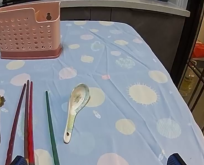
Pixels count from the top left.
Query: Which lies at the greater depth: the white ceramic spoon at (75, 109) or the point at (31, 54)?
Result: The point at (31, 54).
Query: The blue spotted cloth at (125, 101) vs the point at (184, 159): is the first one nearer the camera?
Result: Nope.
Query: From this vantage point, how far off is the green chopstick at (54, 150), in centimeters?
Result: 23 cm.
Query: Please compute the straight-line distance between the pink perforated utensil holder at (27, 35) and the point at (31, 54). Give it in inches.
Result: 2 in.
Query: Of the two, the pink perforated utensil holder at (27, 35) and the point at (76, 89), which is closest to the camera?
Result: The point at (76, 89).
